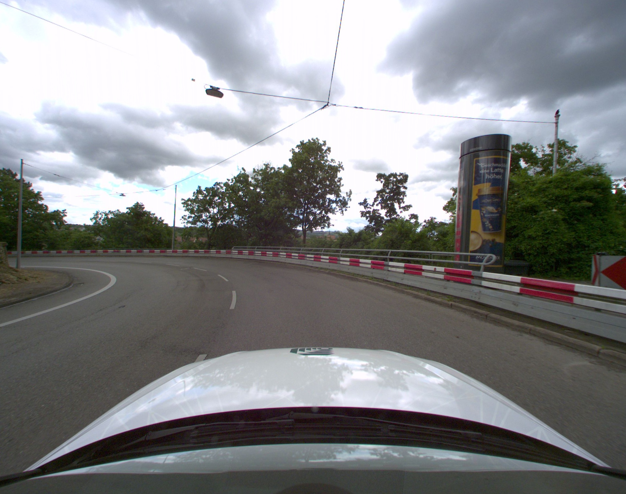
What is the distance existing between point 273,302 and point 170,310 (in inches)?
105

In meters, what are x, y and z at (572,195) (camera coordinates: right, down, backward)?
(11.29, -2.24, -11.57)

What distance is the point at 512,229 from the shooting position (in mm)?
12170

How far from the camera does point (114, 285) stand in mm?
12794

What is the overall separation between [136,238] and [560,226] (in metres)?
50.2

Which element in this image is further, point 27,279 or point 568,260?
point 27,279

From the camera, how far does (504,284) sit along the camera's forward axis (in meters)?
5.48

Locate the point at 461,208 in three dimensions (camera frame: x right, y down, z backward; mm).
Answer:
(5018, -1298, -8935)

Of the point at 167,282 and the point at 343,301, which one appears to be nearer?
the point at 343,301

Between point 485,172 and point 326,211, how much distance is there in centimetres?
1720

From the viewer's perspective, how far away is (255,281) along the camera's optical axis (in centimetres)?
1171

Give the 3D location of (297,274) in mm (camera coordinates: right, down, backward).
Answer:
(-811, 1450, -13639)

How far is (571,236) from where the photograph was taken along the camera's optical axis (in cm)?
1140

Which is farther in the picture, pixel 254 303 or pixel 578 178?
pixel 578 178

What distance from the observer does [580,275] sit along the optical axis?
1090 cm

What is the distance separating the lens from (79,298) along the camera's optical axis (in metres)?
9.10

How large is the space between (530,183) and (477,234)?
303 inches

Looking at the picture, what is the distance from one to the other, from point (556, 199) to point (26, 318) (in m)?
19.4

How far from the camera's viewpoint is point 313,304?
6.88m

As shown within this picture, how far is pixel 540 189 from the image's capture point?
1233 cm

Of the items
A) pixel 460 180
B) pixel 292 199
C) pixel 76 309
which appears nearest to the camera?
pixel 76 309

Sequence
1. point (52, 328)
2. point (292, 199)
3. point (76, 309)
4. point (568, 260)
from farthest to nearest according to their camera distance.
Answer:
point (292, 199), point (568, 260), point (76, 309), point (52, 328)

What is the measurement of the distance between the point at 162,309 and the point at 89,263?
2915cm
